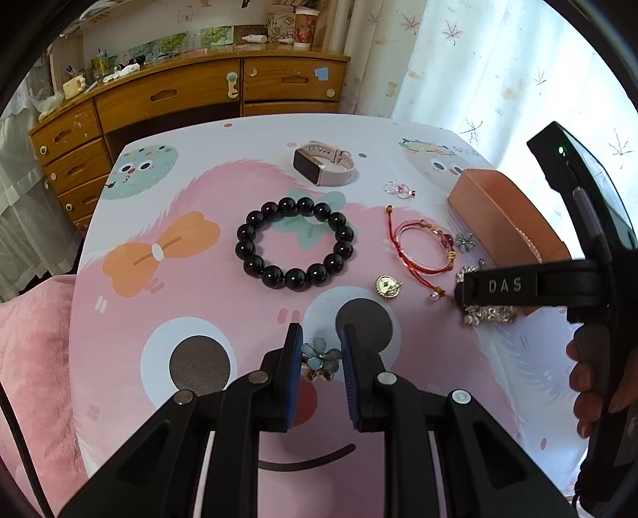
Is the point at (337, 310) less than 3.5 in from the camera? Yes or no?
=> No
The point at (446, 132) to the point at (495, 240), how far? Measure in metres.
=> I'd say 0.37 m.
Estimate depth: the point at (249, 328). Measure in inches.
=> Roughly 6 in from the viewpoint.
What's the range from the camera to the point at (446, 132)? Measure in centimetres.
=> The depth is 44 cm.
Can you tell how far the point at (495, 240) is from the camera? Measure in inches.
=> Looks like 8 in.
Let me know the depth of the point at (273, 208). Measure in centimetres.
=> It's roughly 20 cm from the lens.
